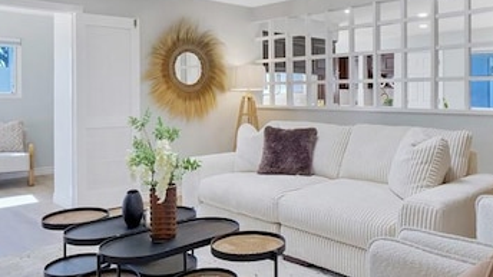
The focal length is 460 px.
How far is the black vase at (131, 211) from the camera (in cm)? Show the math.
Edge pixels: (130, 189), (135, 229)
Physical size ≈ 23.4 cm
Apparent size = sqrt((135 - 130)^2 + (229 - 189)^2) = 40 px
Depth = focal length * physical size / apparent size = 460 * 23.4 / 40 = 269.1 cm
